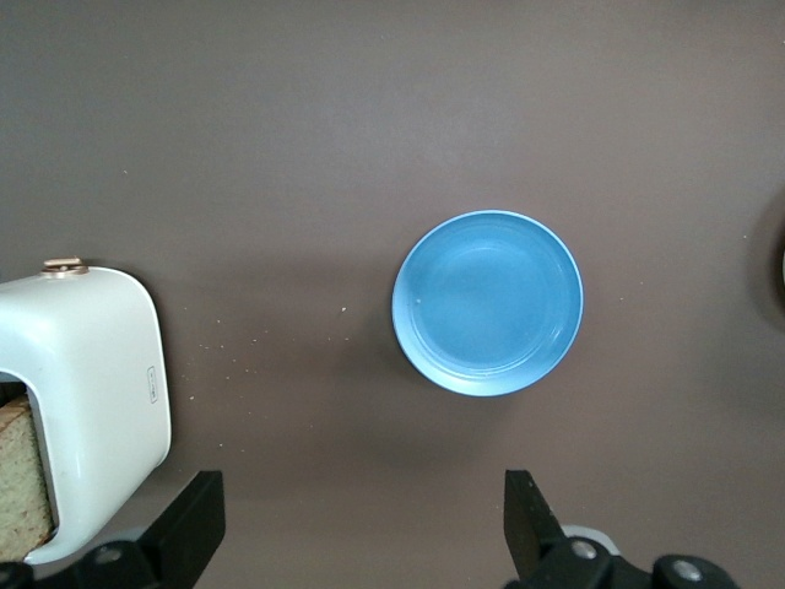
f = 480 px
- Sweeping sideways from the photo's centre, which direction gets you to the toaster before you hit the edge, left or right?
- Left
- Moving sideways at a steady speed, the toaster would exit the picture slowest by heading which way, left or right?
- Right
